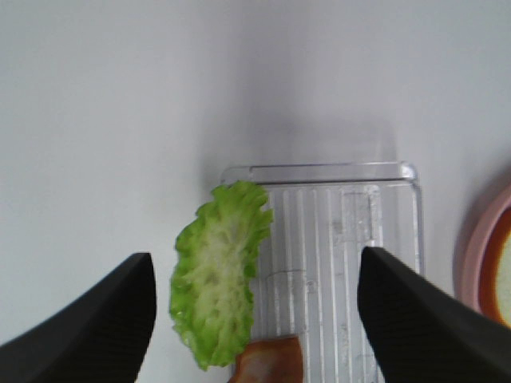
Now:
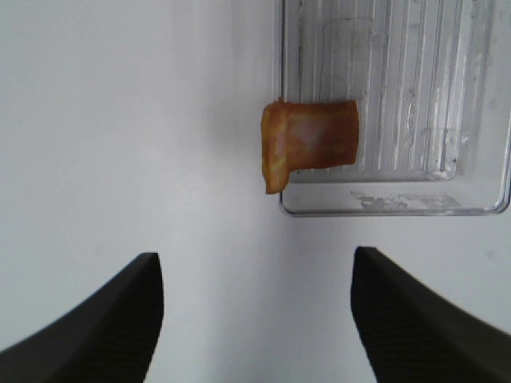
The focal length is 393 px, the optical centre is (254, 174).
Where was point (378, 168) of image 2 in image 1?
out of view
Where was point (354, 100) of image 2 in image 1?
[296, 336]
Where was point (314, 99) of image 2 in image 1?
[262, 336]
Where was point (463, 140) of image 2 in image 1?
hidden
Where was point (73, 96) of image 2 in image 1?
hidden
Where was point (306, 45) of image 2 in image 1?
[254, 292]
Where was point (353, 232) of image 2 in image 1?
out of view
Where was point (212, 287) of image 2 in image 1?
out of view
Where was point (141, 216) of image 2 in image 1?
out of view
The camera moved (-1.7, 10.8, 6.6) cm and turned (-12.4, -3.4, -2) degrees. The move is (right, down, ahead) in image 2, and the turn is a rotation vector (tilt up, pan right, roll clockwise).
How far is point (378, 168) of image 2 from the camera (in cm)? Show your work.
Match in image 1: out of view, so can't triangulate
Depth by eye ≈ 27.3 cm
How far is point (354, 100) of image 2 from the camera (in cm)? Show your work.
Match in image 1: (296, 336)
Lens distortion: small
Without the rotation = (296, 336) rotated by (12.4, 3.4, 2) degrees = (313, 246)
Shift in y = 246 - 100 = 146 px
Pixels from centre = 246 - 174 = 72 px
Depth = (focal length × move down - pixels from centre × move ahead) / shift = (393 × 10.8 - 72 × 6.6) / 146 = (4244.4 - 475.2) / 146 = 3769.2 / 146 = 25.8 cm
